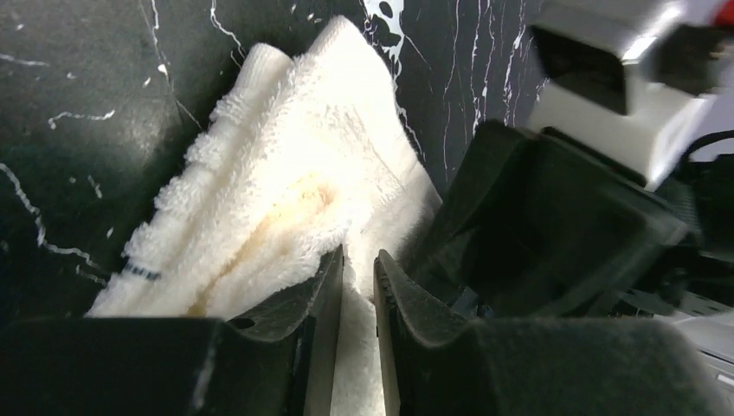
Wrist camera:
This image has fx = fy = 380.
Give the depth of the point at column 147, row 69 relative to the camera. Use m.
0.093 m or so.
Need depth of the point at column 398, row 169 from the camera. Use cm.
Around 16.0 cm.
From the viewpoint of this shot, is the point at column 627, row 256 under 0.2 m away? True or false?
True
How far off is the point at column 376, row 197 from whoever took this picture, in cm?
Approximately 15.9 cm.
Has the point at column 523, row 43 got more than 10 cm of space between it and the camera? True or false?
True
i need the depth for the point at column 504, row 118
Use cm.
Somewhere near 30.4 cm.
